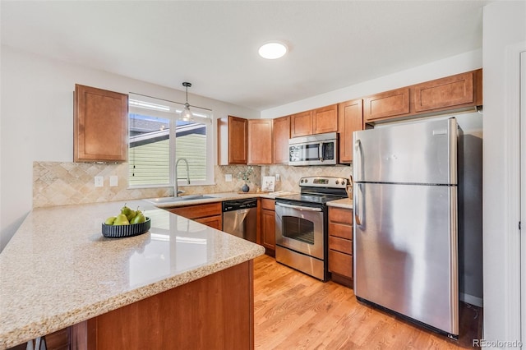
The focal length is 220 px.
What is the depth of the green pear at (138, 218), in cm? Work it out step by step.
Edge pixels: (130, 220), (145, 220)
True size ≈ 8.1 cm
Apparent size = 145 - 130 = 15 px
Depth = focal length * true size / apparent size = 220 * 8.1 / 15 = 118.8 cm
